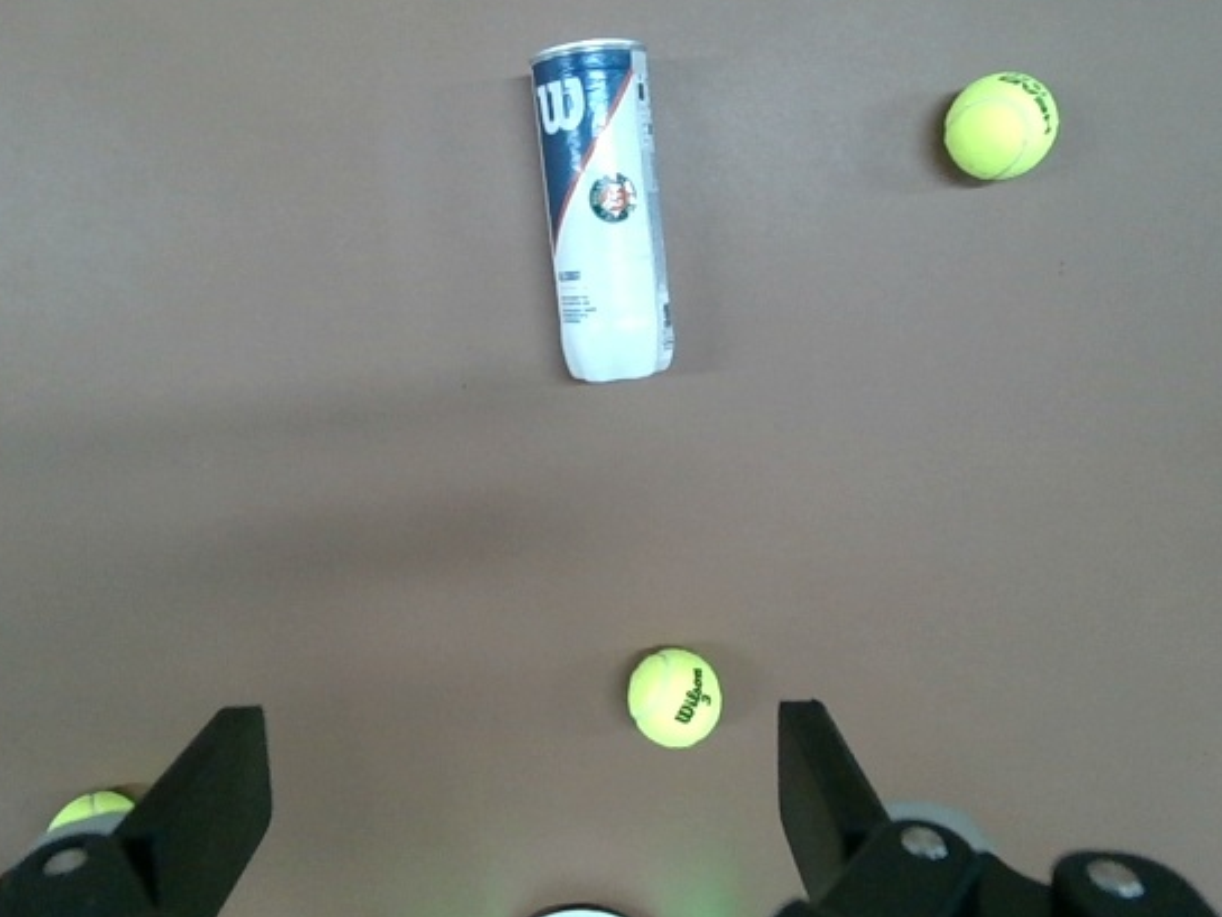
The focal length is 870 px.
* **the can measured length:** 20.8 cm
* **gripper opening for the can:** 7.0 cm
